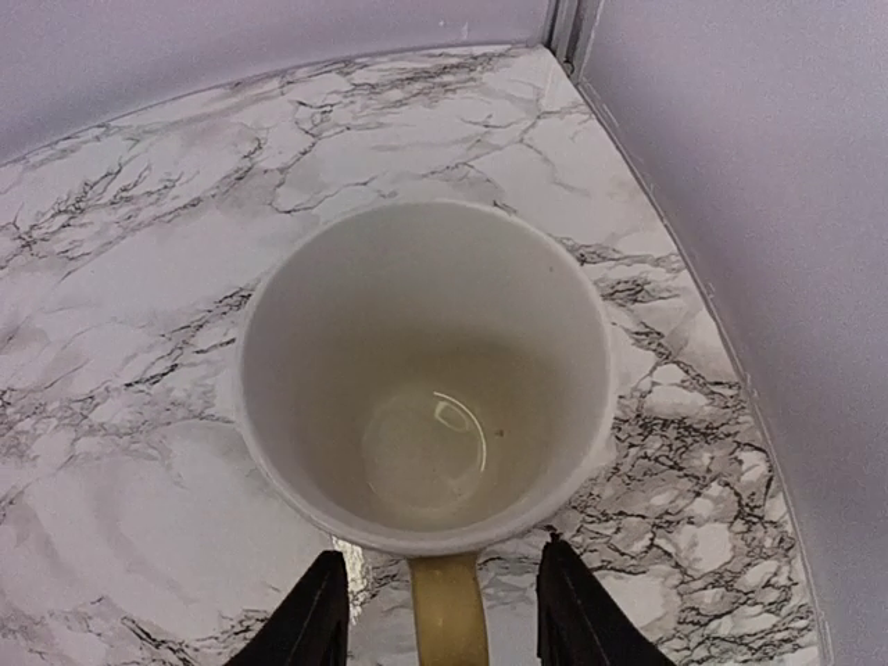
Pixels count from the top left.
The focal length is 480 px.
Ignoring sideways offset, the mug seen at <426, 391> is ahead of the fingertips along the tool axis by 0.091 m.
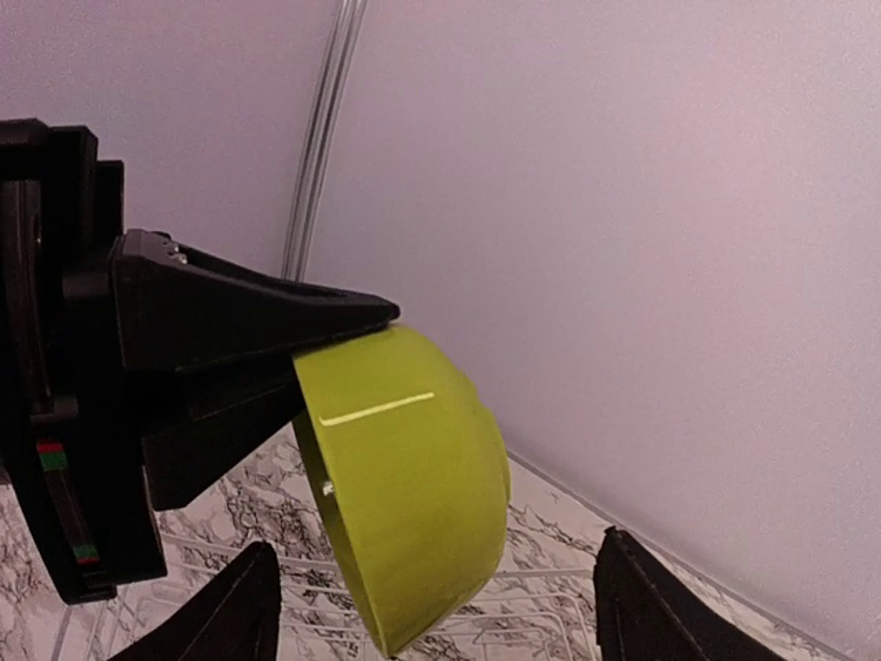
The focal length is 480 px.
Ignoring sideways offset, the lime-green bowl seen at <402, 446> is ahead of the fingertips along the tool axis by 0.014 m.
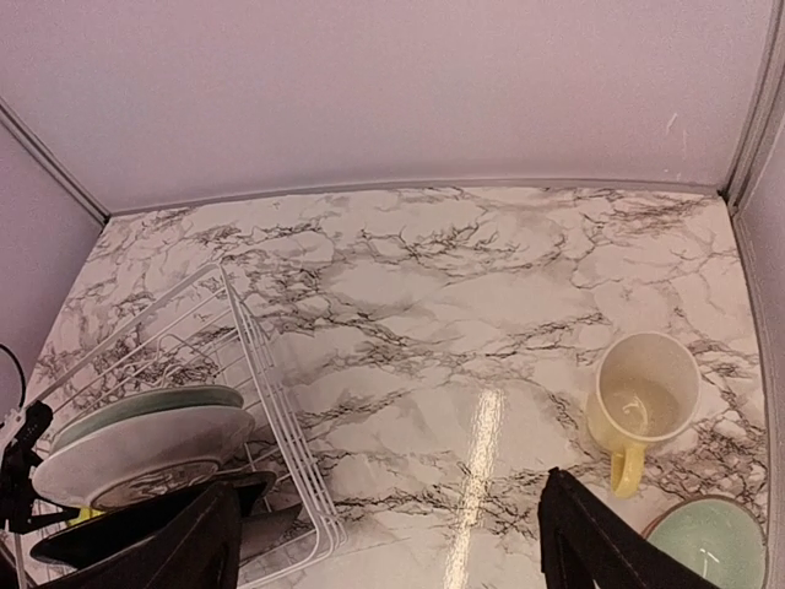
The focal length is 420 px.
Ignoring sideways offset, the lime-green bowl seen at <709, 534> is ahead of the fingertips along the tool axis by 0.047 m.
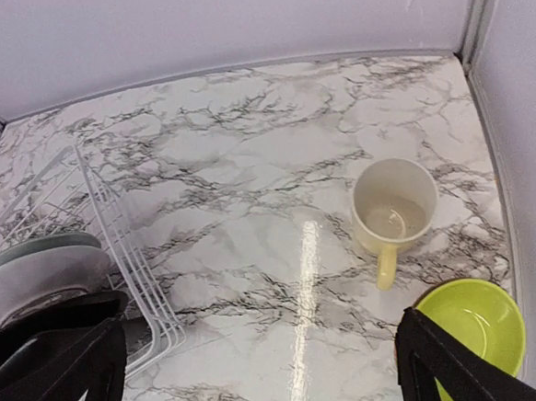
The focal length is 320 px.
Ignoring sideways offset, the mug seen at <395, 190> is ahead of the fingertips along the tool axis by 0.207 m.
